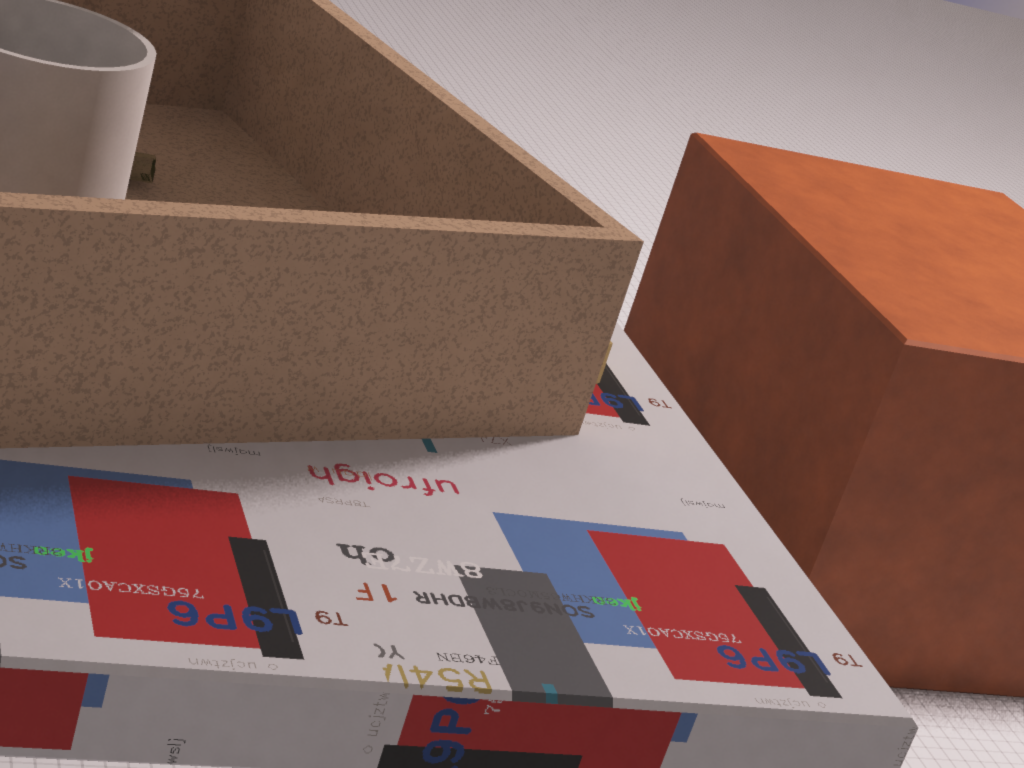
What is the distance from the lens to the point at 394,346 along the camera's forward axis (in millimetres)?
598

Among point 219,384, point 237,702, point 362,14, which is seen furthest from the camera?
point 362,14

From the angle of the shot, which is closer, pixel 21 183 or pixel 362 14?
pixel 21 183

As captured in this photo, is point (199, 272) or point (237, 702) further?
point (199, 272)

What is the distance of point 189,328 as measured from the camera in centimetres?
55.4

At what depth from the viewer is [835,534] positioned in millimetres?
1790

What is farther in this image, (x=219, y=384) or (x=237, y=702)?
(x=219, y=384)

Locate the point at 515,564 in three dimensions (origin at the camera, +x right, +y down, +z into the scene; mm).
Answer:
(1, 54, 565)

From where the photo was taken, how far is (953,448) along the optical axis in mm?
1781

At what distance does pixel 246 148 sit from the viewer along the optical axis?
0.824 metres

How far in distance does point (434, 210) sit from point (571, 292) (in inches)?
4.33

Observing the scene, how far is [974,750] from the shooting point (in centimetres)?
184.8

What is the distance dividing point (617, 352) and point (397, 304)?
17.1 centimetres

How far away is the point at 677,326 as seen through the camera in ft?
6.978

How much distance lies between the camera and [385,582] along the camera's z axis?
534mm

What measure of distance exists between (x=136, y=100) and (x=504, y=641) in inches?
8.98

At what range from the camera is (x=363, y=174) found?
0.760 metres

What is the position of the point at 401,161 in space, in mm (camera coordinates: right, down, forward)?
(-43, -87, 737)

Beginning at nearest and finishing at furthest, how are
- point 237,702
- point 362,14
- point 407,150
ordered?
point 237,702, point 407,150, point 362,14

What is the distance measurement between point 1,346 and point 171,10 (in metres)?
0.336

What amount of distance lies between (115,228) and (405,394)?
0.406 feet

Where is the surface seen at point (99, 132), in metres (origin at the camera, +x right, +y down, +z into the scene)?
(-0.134, -0.082, 0.614)

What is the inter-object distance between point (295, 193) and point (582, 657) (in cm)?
32.4
